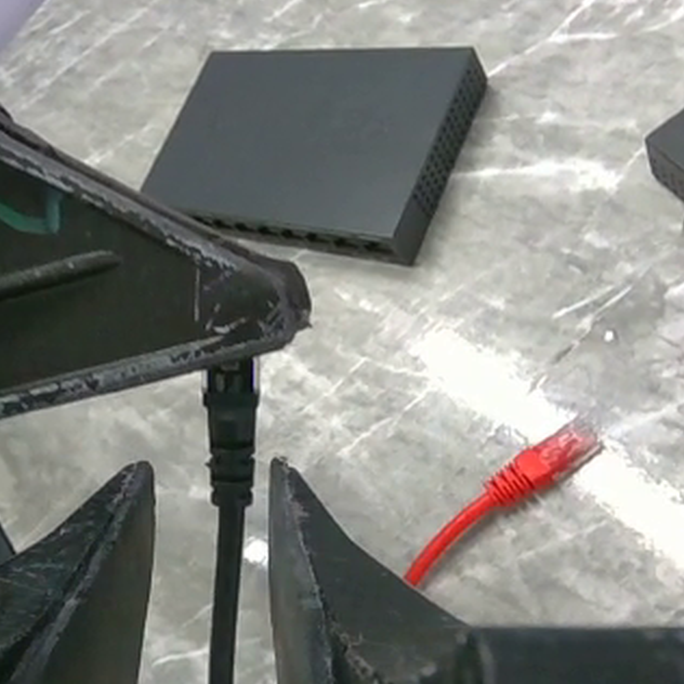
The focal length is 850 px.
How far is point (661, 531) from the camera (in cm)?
28.4
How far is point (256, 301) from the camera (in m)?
0.160
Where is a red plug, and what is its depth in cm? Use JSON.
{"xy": [574, 444], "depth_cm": 30.3}
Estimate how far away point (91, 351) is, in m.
0.165
